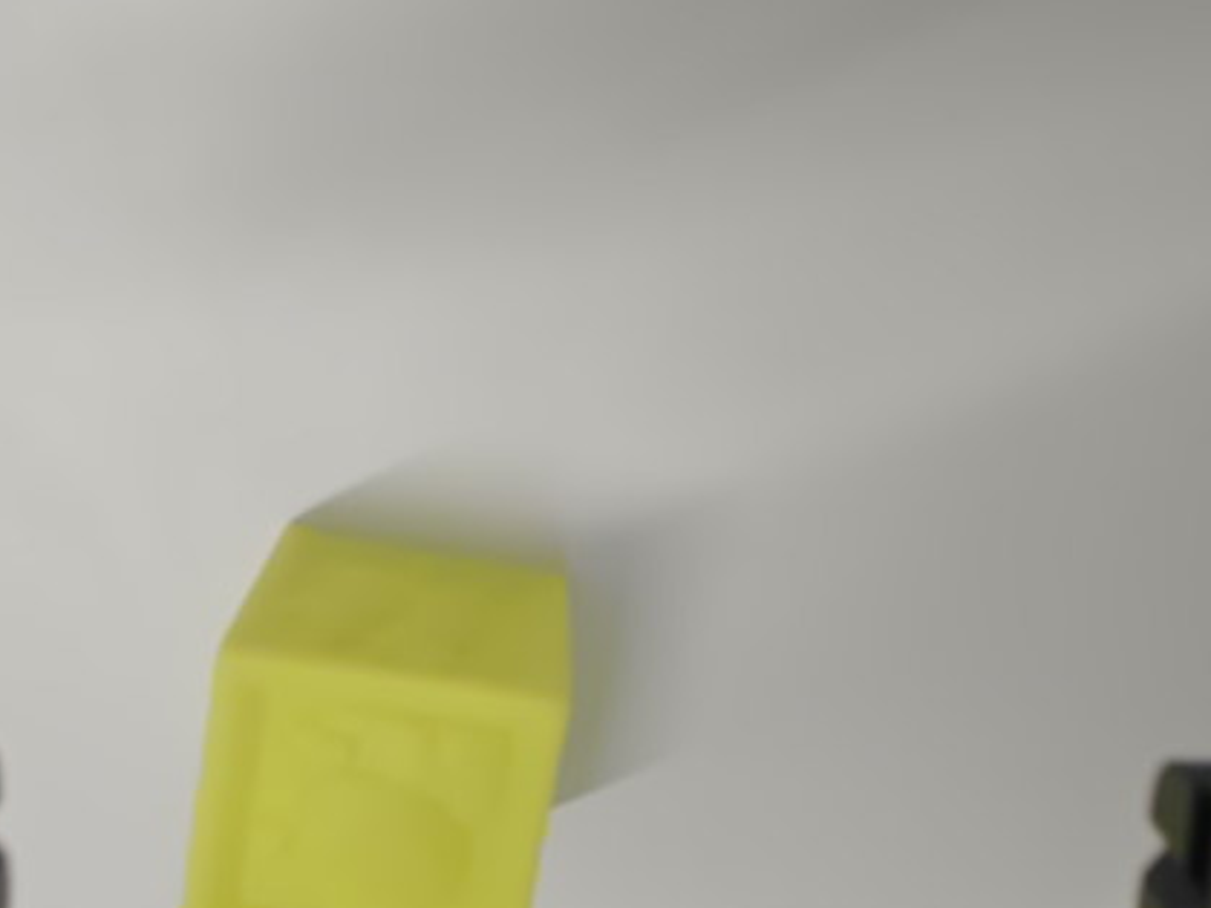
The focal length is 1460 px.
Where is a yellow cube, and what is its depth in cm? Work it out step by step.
Position in the image: (387, 678)
Edge pixels: (208, 732), (552, 789)
Size in the image = √((552 - 208)² + (789 - 732)²) = 349 px
Physical size ≈ 5.4 cm
Distance from the camera = focal length · physical size / size in the image = 1460 · 5.4 / 349 = 22.6 cm
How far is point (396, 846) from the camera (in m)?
0.230
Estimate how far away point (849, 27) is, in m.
0.250
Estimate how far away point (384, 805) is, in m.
0.229
